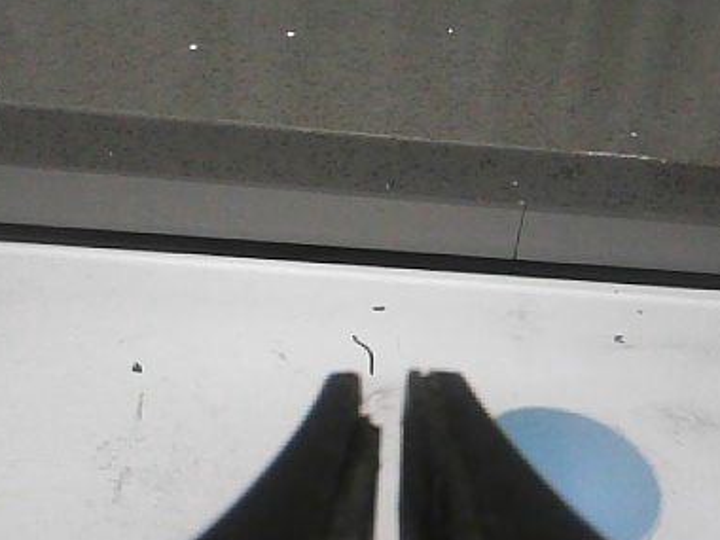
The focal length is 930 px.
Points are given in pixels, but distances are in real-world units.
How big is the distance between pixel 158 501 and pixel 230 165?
21.2 centimetres

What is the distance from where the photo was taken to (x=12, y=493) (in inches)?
17.08

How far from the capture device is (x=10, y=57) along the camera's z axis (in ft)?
1.957

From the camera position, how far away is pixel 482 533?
0.078 metres

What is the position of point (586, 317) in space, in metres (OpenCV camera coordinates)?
(0.141, 0.029, 0.575)

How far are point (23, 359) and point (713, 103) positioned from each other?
0.467 m

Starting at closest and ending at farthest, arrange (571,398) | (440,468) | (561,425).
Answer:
(440,468) → (561,425) → (571,398)

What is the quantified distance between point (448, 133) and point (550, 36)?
0.200 m

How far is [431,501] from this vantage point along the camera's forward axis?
95mm

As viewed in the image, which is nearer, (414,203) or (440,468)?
(440,468)

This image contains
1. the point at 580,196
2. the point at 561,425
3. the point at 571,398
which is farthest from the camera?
the point at 580,196

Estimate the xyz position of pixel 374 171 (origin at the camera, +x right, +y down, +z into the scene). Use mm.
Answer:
(9, -60, 563)

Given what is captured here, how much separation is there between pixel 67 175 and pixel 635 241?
1.171 feet

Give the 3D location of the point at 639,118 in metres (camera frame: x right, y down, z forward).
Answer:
(0.183, -0.099, 0.598)

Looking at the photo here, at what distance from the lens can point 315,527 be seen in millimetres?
78

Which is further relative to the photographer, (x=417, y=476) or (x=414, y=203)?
(x=414, y=203)

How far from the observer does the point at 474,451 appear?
94 mm

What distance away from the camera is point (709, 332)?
57.1cm

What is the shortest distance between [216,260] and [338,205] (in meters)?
0.086

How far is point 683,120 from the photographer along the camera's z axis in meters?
0.600

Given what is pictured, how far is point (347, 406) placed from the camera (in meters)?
0.108

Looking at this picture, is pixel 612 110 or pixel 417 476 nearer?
pixel 417 476
